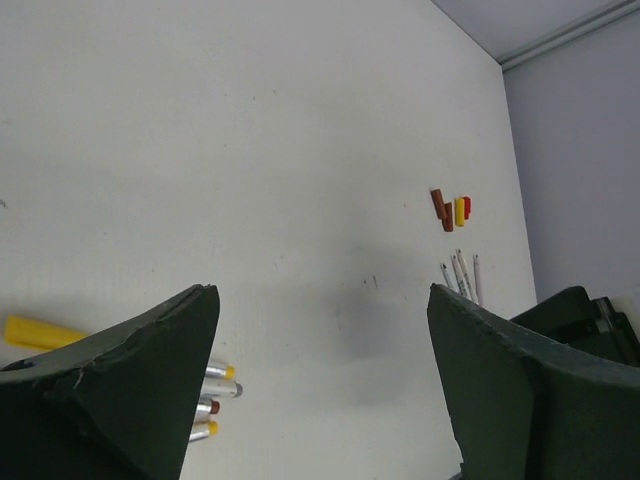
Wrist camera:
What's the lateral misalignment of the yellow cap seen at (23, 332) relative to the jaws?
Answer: 15.6 centimetres left
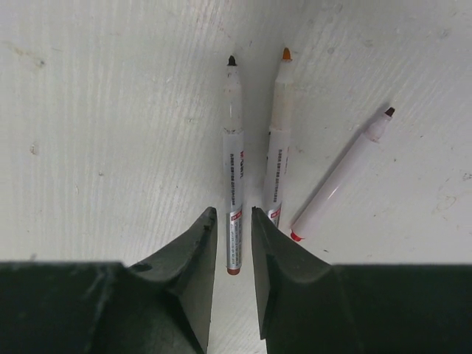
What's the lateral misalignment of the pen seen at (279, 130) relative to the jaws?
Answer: 2.0 centimetres right
